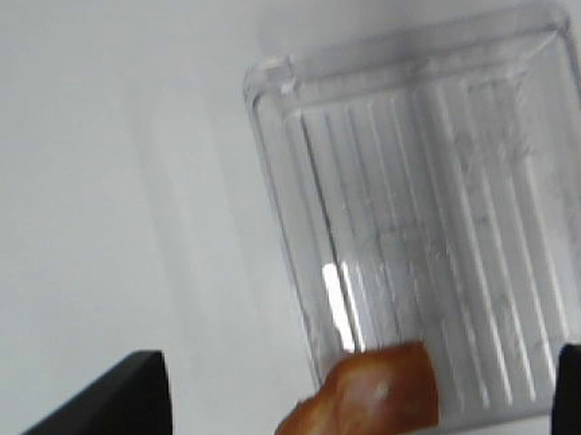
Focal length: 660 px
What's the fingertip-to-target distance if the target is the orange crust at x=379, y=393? 0.201 m.
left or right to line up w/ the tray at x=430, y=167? Right.
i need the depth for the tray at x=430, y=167 0.314 m.
